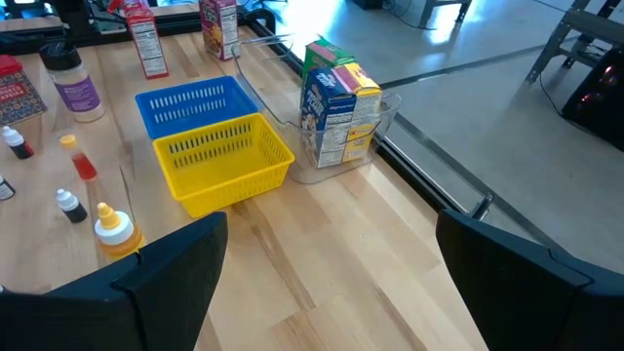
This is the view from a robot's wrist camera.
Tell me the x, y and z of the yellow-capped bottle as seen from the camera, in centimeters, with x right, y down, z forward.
(-16.3, 5.1, 27.1)

